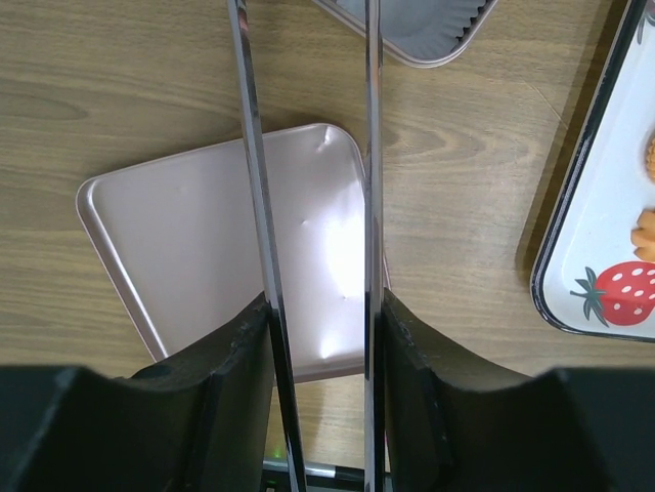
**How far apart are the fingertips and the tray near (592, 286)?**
21.4 centimetres

